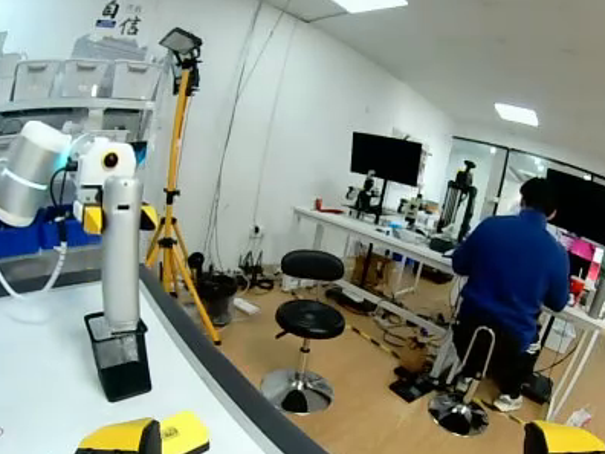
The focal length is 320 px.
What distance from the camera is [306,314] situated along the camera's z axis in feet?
4.60

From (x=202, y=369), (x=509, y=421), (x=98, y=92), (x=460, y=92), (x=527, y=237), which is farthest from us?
(x=460, y=92)

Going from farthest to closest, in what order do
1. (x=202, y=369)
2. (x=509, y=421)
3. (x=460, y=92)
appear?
(x=460, y=92)
(x=509, y=421)
(x=202, y=369)

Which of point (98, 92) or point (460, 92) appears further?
point (460, 92)

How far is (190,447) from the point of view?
0.27 metres

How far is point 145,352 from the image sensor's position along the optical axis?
361mm

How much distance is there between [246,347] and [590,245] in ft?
7.47

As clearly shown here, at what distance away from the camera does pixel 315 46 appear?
3.08 m

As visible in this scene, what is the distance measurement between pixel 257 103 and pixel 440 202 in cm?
417.1

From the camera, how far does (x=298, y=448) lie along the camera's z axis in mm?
317

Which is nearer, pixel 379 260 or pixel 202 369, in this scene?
pixel 202 369

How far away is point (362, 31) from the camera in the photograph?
2.91 metres

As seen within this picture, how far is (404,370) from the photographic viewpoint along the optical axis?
69.54 inches

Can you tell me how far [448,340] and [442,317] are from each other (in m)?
1.09

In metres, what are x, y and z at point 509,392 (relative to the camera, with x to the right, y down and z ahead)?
(1.247, 0.958, 1.460)

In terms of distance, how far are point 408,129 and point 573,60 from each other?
281.0 cm

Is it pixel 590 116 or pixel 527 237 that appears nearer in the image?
pixel 527 237

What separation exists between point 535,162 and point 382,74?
124.76 inches

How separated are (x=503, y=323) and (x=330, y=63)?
314.4 centimetres

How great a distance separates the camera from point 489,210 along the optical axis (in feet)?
16.73

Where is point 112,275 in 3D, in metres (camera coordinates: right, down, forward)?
(-0.224, 0.046, 0.328)

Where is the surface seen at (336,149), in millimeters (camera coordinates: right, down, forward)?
(375, -905, 3637)

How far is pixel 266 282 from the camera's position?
9.352 feet
